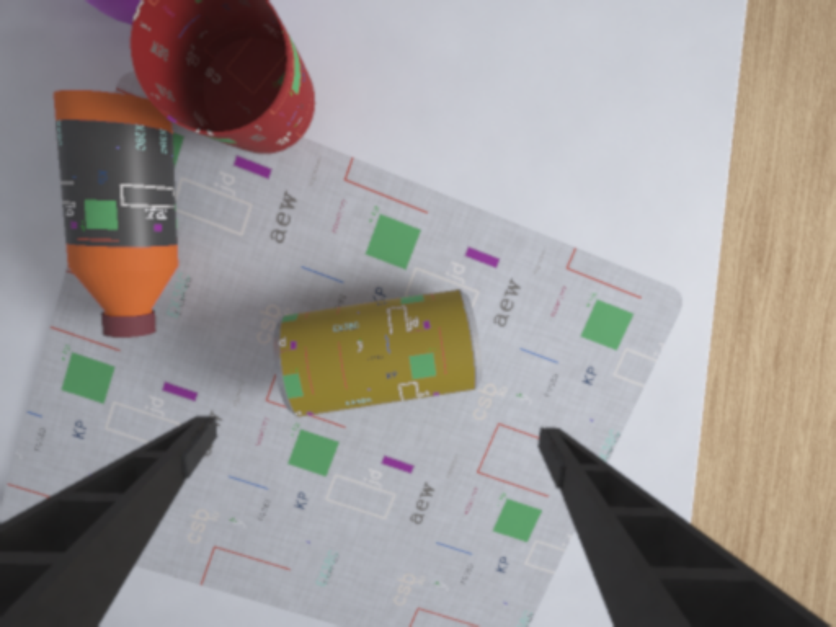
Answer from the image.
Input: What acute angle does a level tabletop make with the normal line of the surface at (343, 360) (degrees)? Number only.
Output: 77
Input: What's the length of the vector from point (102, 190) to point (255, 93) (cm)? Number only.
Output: 10.9
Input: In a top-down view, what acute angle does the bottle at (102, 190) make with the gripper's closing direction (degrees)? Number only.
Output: 90
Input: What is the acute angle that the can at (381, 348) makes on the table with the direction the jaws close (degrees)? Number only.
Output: 11
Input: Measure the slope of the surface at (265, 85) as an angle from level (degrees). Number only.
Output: 0
